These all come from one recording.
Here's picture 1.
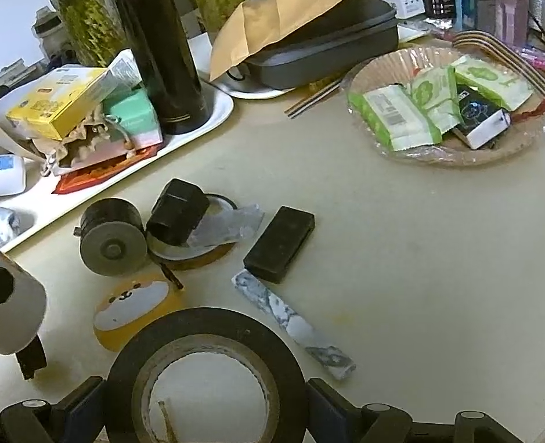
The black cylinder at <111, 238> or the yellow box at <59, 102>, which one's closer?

the black cylinder

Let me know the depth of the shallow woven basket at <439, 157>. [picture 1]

approx. 38.7 cm

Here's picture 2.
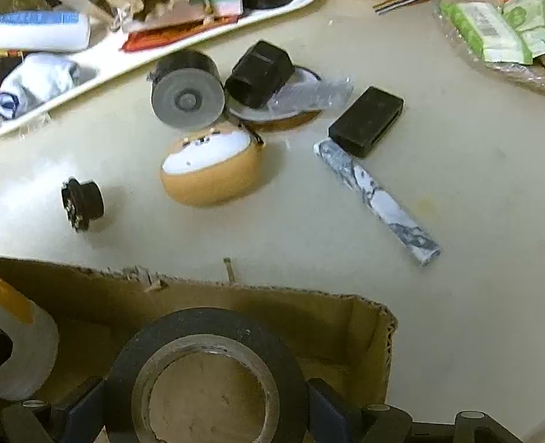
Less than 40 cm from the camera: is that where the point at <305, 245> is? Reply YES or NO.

YES

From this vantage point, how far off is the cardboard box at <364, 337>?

approx. 18.3 cm

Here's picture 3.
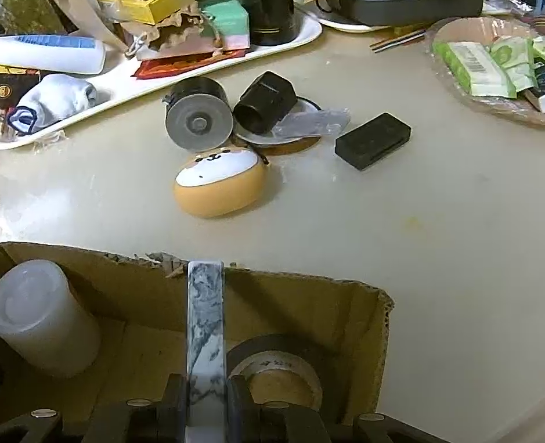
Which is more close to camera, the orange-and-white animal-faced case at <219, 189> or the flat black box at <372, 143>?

the orange-and-white animal-faced case

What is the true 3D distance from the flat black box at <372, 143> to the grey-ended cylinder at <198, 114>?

approx. 14.7 cm

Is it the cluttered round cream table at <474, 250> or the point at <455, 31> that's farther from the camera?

the point at <455, 31>

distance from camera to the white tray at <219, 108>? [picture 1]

approx. 52.3 cm

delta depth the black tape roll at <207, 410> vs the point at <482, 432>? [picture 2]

approx. 13.7 cm

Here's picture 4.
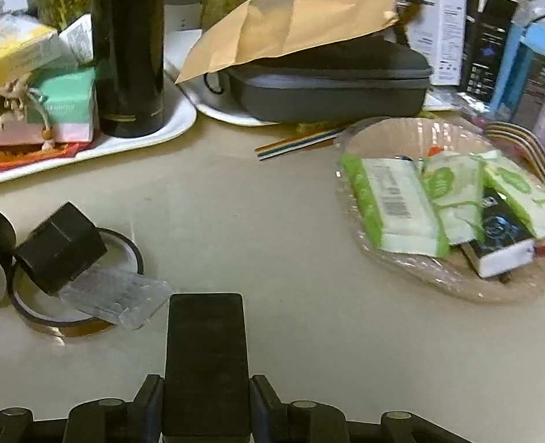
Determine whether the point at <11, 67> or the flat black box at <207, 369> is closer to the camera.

the flat black box at <207, 369>

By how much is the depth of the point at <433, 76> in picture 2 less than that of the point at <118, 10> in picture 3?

7.9 cm

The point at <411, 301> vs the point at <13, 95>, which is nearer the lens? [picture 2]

the point at <411, 301>

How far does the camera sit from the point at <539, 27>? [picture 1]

approx. 51.2 cm

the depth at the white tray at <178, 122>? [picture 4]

approx. 39.5 cm

